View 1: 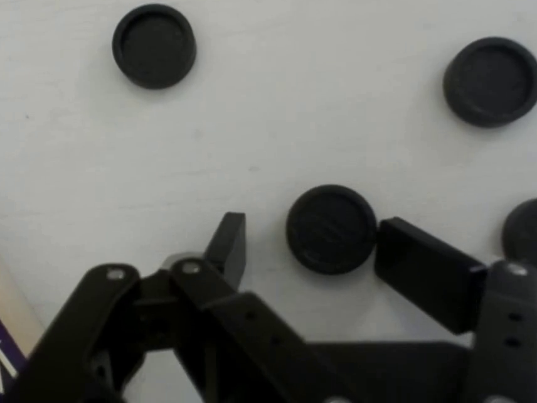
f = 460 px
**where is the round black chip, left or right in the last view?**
left

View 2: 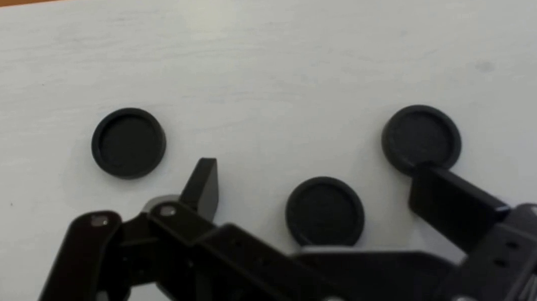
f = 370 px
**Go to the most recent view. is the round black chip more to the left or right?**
right

